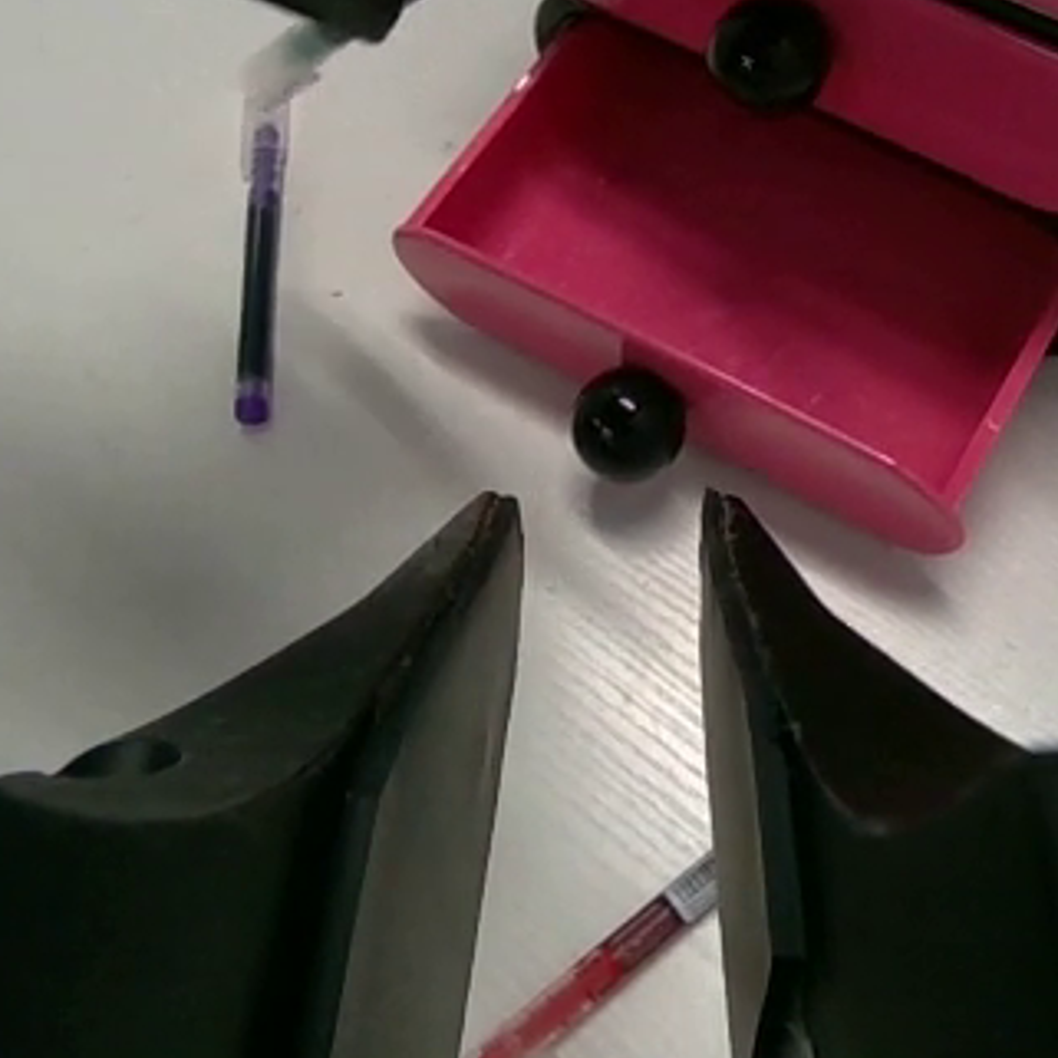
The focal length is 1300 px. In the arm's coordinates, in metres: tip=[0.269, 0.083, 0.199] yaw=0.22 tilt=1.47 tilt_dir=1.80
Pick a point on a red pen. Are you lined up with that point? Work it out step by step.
Red pen: at (687, 898)
Spot straight below the gripper: (690, 888)
Gap right in the picture ≈ -0.001 m
Gap up in the picture ≈ -0.003 m
Picture right, in the arm's axes = (cos(yaw), sin(yaw)) = (cos(0.22), sin(0.22)) = (0.976, 0.218)
Picture up, in the arm's axes = (-sin(yaw), cos(yaw)) = (-0.218, 0.976)
Move = gap right × picture right + gap up × picture up = -0.001 × (0.976, 0.218) + (-0.003) × (-0.218, 0.976) = (0.000, -0.003) m
Target = tip + move = (0.269, 0.083) + (0.000, -0.003) = (0.269, 0.080) m
Length of the move = √(0.000² + (-0.003)²) = 0.003 m
Lined up (within 0.02 m)? 0.003 < 0.02, so yes
